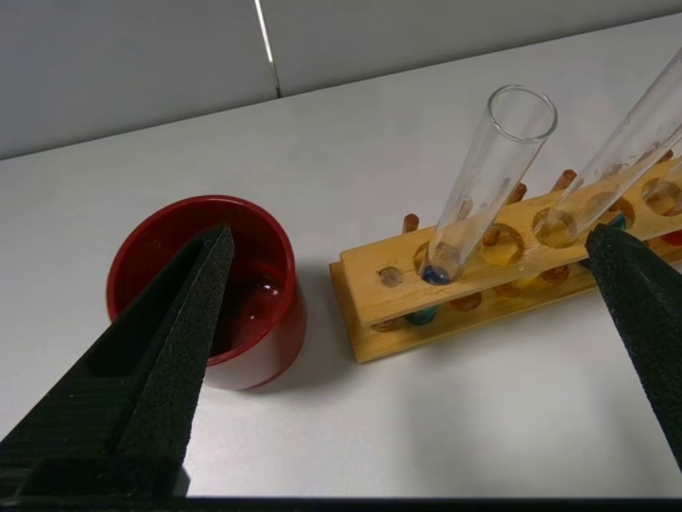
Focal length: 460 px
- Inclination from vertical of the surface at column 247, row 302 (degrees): 81
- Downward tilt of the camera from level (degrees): 65
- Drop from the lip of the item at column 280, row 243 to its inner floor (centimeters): 8.6
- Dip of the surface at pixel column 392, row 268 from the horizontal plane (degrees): 3
